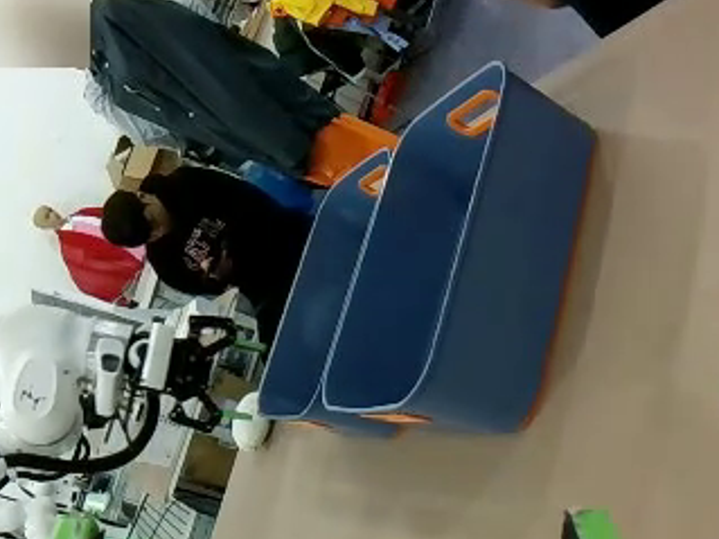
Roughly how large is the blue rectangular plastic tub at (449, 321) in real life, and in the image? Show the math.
Actual size ≈ 26.0 cm
Edge pixels: (423, 423), (507, 72)
Size in pixels = √((507 - 423)² + (423 - 72)²) = 361 px
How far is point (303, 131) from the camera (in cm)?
229.9
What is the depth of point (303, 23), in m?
3.969
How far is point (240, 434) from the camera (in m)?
1.176
